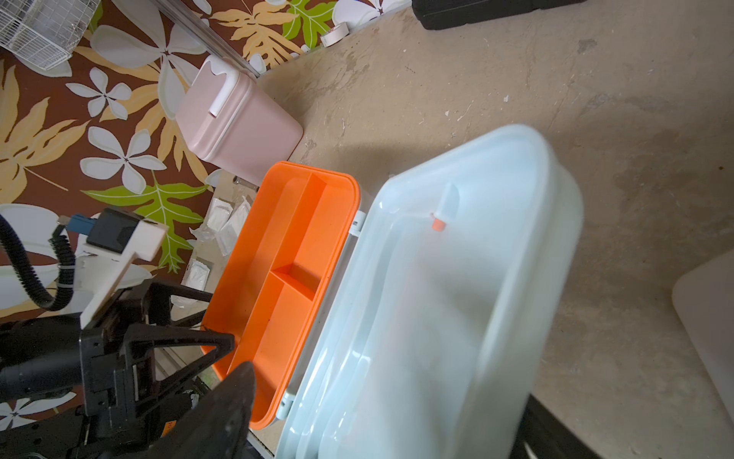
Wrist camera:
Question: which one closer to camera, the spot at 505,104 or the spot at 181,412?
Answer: the spot at 505,104

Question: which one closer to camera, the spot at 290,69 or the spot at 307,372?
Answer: the spot at 307,372

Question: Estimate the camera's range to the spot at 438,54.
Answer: 39.2cm

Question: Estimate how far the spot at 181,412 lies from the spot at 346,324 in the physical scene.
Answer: 44.7cm

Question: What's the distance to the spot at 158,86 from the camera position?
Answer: 64.0cm

